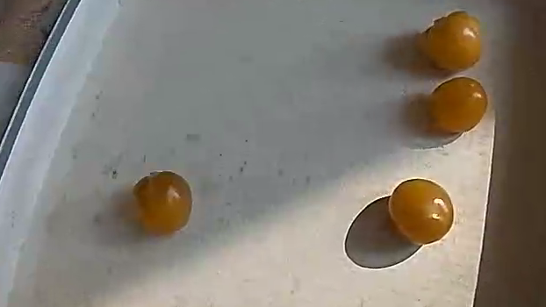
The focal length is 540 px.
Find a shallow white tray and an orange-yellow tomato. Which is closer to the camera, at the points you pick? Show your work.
Shallow white tray: pixel (278, 82), depth ~ 21.1 cm
Orange-yellow tomato: pixel (420, 209), depth ~ 18.2 cm
Depths: 18.2 < 21.1
Closer: orange-yellow tomato
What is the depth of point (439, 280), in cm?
19.5
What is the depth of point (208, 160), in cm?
20.0
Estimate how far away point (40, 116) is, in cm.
18.1
